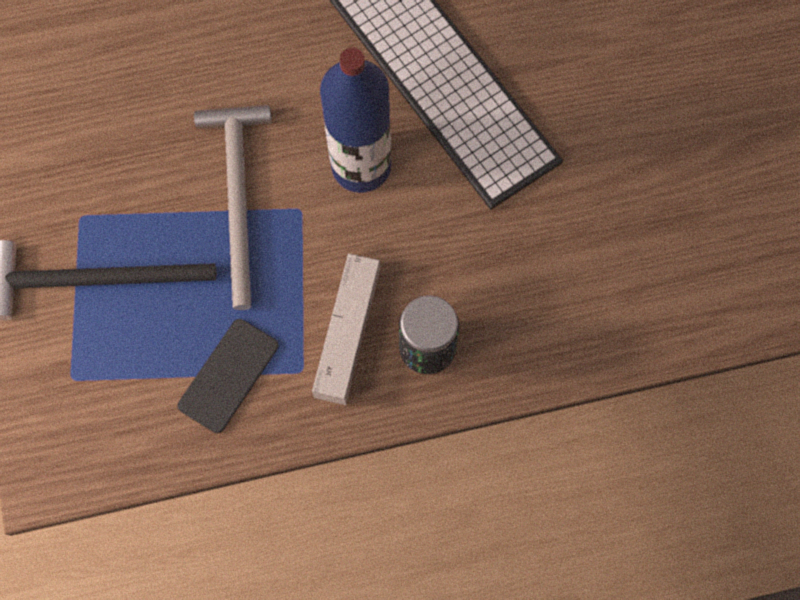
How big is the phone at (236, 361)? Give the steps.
Actual size ≈ 15.1 cm
Edges: (197, 421), (259, 329)
Size in pixels = √((259 - 197)² + (421 - 329)²) = 111 px
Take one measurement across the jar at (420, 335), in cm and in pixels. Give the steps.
Actual size ≈ 7.5 cm
Edges: (399, 335), (458, 335)
Size in pixels = 458 - 399 = 59 px
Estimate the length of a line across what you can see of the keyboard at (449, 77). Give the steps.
Actual size ≈ 13.1 cm
Edges: (412, 107), (479, 55)
Size in pixels = √((479 - 412)² + (107 - 55)²) = 85 px
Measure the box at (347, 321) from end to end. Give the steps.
Actual size ≈ 20.5 cm
Edges: (328, 400), (364, 257)
Size in pixels = √((364 - 328)² + (400 - 257)²) = 147 px
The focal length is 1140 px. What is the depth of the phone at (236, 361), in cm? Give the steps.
Depth = focal length · actual size / size in pixels = 1140 · 15.1 / 111 = 155.1 cm
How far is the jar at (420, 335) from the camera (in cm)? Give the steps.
Depth = focal length · actual size / size in pixels = 1140 · 7.5 / 59 = 144.9 cm
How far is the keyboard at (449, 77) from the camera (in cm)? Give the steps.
Depth = focal length · actual size / size in pixels = 1140 · 13.1 / 85 = 175.7 cm
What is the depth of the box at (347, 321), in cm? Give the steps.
Depth = focal length · actual size / size in pixels = 1140 · 20.5 / 147 = 159.0 cm
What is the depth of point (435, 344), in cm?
145.2
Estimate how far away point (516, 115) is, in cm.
167.0
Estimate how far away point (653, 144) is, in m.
1.67
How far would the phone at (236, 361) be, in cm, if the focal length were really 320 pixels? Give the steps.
Depth = focal length · actual size / size in pixels = 320 · 15.1 / 111 = 43.5 cm
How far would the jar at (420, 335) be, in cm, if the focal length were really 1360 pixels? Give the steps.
Depth = focal length · actual size / size in pixels = 1360 · 7.5 / 59 = 172.9 cm
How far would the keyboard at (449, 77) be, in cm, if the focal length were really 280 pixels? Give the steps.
Depth = focal length · actual size / size in pixels = 280 · 13.1 / 85 = 43.2 cm
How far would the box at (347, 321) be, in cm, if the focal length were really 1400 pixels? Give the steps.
Depth = focal length · actual size / size in pixels = 1400 · 20.5 / 147 = 195.2 cm
